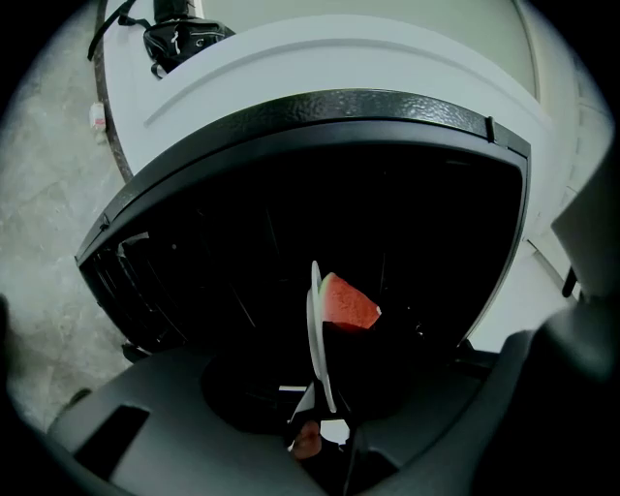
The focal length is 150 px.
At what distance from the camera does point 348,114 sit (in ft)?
0.206

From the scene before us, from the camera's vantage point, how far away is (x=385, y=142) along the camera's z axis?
0.078 meters

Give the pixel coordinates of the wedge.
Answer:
(348, 302)

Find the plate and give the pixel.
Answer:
(317, 333)
